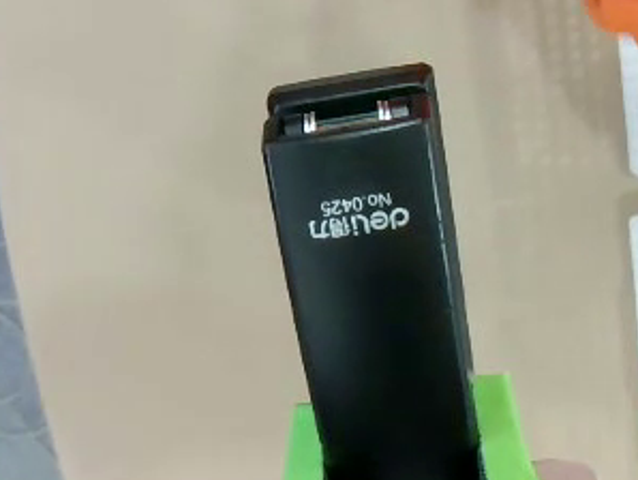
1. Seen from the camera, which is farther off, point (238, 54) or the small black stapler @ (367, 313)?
point (238, 54)
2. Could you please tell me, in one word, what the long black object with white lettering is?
Stapler
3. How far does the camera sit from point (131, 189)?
0.498 metres
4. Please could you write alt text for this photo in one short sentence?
A black stapler held by a green gripper over a beige surface.
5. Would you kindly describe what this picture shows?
A black stapler with white lettering is seen between bright green gripper fingers above a plain beige surface.
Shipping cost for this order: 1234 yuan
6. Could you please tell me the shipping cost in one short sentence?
The shipping cost is 1234 yuan.
